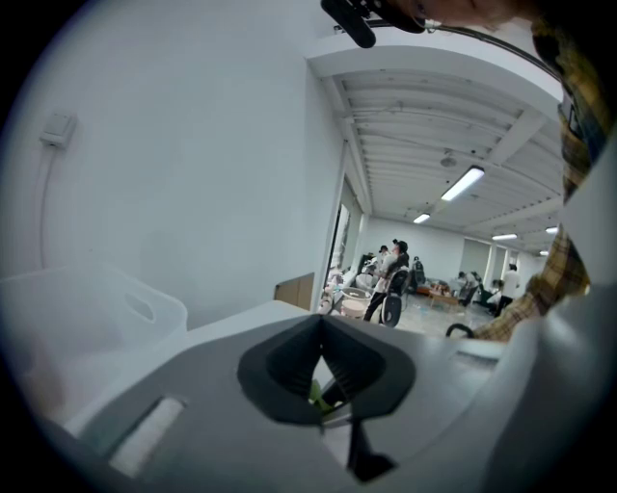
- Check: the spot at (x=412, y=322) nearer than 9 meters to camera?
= yes
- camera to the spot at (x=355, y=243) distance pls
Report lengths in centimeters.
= 502
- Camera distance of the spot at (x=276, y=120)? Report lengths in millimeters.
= 643
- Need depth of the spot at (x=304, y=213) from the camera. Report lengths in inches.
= 45
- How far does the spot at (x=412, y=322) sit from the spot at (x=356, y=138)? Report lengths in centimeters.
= 485
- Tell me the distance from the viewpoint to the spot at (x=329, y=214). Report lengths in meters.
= 1.70
